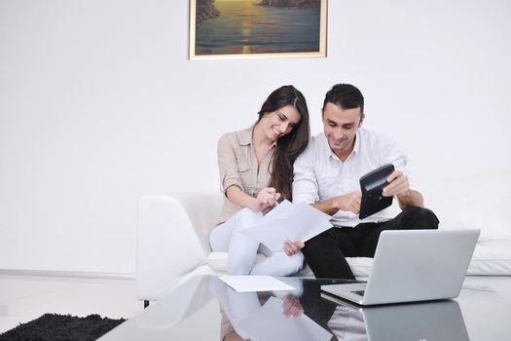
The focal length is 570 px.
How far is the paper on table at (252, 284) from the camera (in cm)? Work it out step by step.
Opposite edges: (218, 277), (295, 289)
Real size ~ 21.5 cm
Size in the image = sqrt((295 - 218)**2 + (289 - 277)**2) = 78 px
Depth = focal length * real size / size in the image = 570 * 21.5 / 78 = 157.1 cm
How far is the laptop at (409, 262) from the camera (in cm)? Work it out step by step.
Opposite edges: (321, 286), (463, 282)
Real size ~ 32.5 cm
Size in the image = sqrt((463 - 321)**2 + (286 - 282)**2) = 142 px
Depth = focal length * real size / size in the image = 570 * 32.5 / 142 = 130.5 cm
